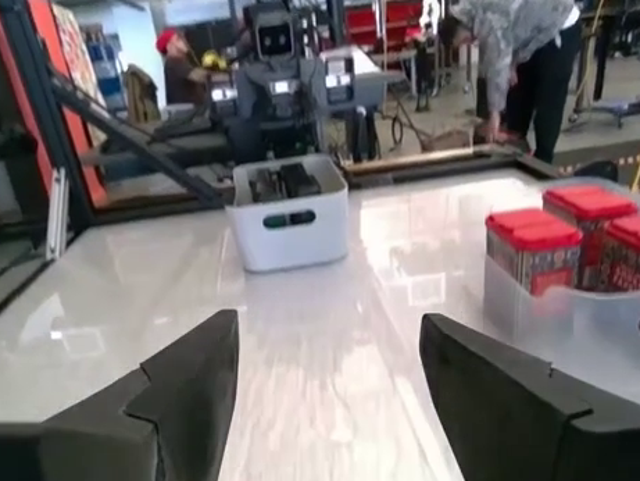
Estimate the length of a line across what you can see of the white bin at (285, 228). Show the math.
Real size: about 13.6 cm
Edge pixels: (230, 222), (348, 204)
Size in pixels = sqrt((348 - 230)^2 + (222 - 204)^2) = 119 px
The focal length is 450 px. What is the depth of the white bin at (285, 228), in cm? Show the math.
Distance from the camera = focal length * real size / size in pixels = 450 * 13.6 / 119 = 51.4 cm
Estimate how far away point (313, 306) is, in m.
0.440
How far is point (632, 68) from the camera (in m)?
3.587
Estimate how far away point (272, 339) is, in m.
0.396
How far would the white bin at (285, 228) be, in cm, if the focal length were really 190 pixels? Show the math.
Distance from the camera = focal length * real size / size in pixels = 190 * 13.6 / 119 = 21.7 cm
